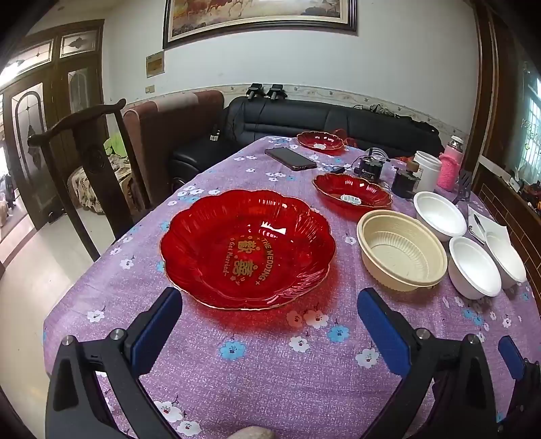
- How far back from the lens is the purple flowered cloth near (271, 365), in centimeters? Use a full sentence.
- The purple flowered cloth near (271, 365) sits 16.2 cm from the camera.
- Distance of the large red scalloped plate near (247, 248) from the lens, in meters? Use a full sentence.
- From the lens, the large red scalloped plate near (247, 248) is about 0.282 m away.
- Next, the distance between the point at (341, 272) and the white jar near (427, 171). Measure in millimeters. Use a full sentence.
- Between the point at (341, 272) and the white jar near (427, 171), the distance is 398 mm.
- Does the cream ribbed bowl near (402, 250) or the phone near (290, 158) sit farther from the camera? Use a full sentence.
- In terms of distance to the camera, between the cream ribbed bowl near (402, 250) and the phone near (290, 158) the larger belongs to the phone.
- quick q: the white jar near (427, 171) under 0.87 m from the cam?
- yes
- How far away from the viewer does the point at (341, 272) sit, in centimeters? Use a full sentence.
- Seen from the camera, the point at (341, 272) lies at a depth of 25.7 cm.
